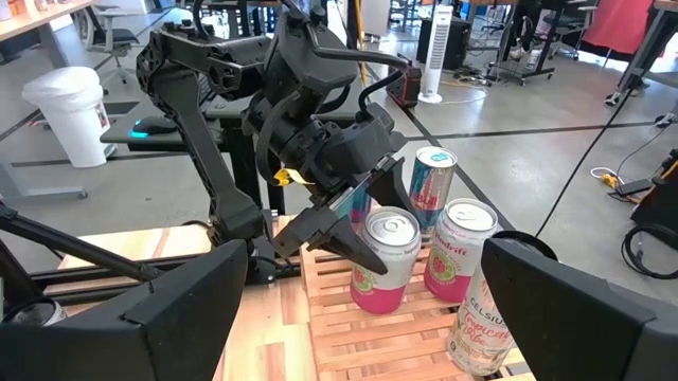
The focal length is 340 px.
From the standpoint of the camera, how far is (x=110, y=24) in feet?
11.196

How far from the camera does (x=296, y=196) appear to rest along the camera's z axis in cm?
217.7

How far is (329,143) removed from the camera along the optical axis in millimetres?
316

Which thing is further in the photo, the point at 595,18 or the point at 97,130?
the point at 595,18

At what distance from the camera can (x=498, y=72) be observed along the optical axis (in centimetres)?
426.8

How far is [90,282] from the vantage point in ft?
2.073

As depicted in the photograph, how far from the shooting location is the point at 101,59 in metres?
3.611

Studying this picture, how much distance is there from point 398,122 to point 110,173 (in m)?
2.387

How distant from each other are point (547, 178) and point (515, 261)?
2825 mm

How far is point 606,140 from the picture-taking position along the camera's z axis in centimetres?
299.1

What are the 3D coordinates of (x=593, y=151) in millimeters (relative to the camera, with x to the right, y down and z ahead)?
(2154, -334, 2833)

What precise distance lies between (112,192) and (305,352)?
7.181ft

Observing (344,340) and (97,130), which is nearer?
(344,340)

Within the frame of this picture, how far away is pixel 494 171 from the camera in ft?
8.327

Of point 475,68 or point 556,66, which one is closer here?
point 475,68

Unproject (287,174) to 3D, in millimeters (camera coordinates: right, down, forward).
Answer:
(-48, -18, 346)

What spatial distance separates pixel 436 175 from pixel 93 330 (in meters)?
0.421

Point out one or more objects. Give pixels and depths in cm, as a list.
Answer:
- blue-and-red can (433, 181): 44.1 cm
